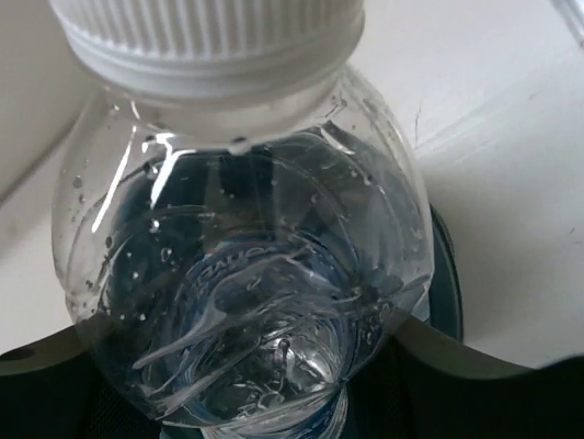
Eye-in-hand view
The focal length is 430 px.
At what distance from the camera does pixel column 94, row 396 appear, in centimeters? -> I'd estimate 7.7 centimeters.
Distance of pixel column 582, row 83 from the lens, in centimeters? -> Approximately 36.3 centimeters.
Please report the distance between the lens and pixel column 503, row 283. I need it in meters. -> About 0.398 meters.
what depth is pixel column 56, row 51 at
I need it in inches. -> Maybe 19.5 inches.
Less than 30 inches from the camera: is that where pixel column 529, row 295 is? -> yep
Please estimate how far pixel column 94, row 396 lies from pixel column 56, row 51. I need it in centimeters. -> Estimated: 53.5 centimeters.
